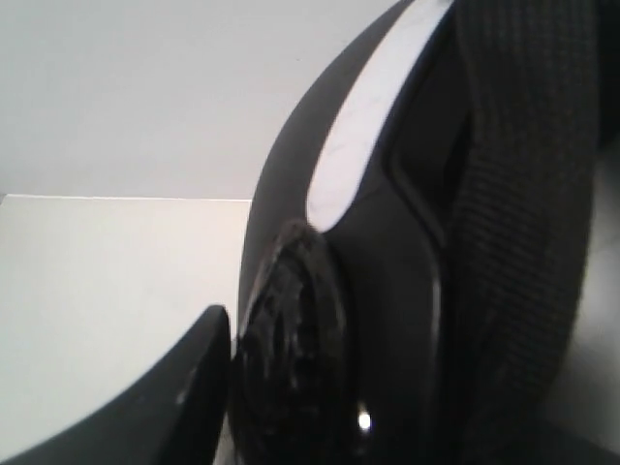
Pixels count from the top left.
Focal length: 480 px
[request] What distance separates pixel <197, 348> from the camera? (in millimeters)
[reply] Around 92 mm.
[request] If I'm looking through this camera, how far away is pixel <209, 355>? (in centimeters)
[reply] Around 9.0 cm.
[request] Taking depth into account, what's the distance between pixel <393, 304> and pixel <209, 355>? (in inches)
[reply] Around 1.5 in.
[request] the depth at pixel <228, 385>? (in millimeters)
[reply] Around 98 mm.
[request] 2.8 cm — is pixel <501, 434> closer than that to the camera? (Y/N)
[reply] N.
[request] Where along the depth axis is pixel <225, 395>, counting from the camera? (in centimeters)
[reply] Around 9.5 cm.
